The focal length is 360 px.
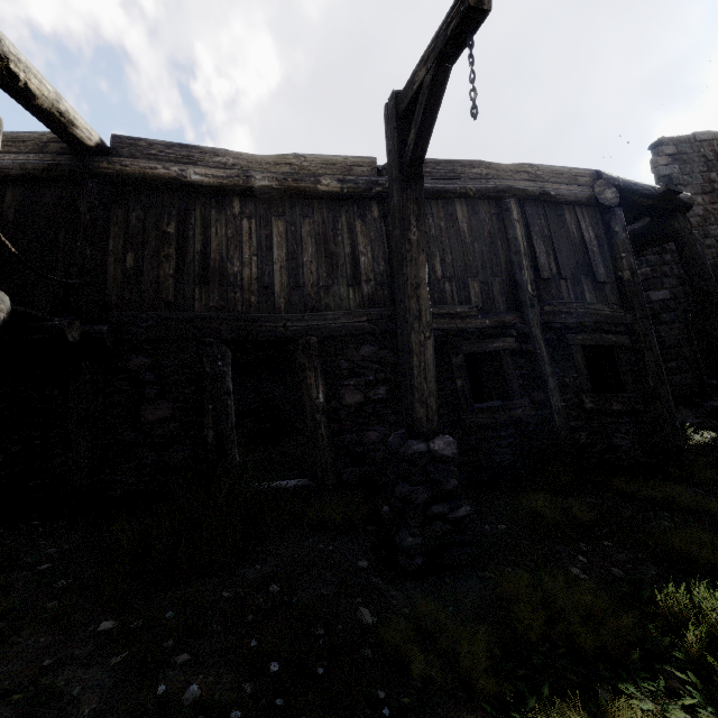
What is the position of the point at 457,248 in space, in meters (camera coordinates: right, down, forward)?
(1.80, -2.02, 6.57)

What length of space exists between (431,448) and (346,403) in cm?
222

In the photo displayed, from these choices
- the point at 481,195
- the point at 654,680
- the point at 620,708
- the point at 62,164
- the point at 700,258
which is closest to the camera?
the point at 620,708

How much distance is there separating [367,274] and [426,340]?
9.07ft

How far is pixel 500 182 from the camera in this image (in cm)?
693

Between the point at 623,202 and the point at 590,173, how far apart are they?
3.97 feet

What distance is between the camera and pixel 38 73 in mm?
4062

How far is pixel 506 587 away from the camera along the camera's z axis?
302 centimetres

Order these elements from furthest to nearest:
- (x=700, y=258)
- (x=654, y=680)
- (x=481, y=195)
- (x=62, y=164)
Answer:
(x=700, y=258), (x=481, y=195), (x=62, y=164), (x=654, y=680)

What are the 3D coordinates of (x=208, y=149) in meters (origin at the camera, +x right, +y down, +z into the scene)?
(-2.51, -3.48, 5.97)

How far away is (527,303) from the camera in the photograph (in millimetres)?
6586

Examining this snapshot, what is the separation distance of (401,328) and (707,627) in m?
3.30

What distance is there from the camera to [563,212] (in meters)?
7.22

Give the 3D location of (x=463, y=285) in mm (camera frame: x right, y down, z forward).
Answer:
(1900, -1331, 6504)

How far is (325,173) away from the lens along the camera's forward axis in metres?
6.30

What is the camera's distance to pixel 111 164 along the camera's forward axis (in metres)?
5.43

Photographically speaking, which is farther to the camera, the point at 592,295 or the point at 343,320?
the point at 592,295

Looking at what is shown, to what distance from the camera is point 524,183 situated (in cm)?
705

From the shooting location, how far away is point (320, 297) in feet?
19.4

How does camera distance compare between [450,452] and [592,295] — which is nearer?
[450,452]

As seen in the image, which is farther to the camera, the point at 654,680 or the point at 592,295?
the point at 592,295

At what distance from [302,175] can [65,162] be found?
3480 mm

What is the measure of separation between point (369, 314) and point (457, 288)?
1.75 m
